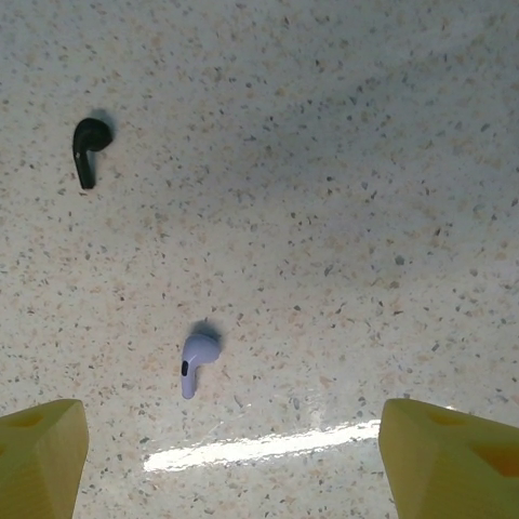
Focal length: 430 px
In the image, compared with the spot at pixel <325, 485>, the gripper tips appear higher.
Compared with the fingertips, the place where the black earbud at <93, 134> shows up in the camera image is higher.
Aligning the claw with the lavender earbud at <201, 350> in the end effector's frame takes 1 cm to the left and 4 cm down.
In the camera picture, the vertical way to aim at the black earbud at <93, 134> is up.
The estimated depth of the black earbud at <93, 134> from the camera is 19 cm.
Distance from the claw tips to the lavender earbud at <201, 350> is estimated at 9 cm.
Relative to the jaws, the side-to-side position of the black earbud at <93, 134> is 6 cm to the left.
